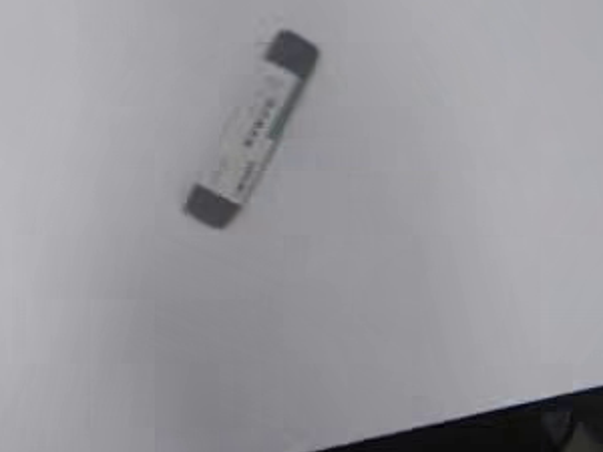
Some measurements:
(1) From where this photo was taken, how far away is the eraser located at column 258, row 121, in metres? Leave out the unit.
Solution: 0.310
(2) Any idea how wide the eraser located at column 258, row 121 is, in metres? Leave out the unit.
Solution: 0.016
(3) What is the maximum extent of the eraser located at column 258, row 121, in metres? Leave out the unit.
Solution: 0.066
